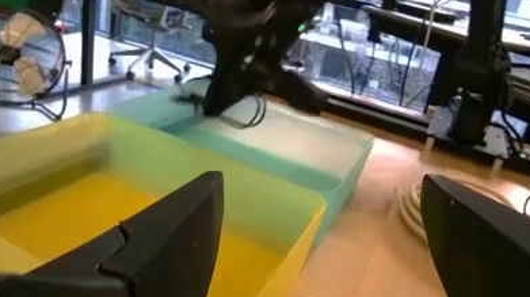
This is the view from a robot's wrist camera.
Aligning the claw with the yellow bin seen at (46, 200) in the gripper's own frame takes 22.4 cm to the left and 15.2 cm down.
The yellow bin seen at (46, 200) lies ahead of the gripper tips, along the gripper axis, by 24.9 cm.
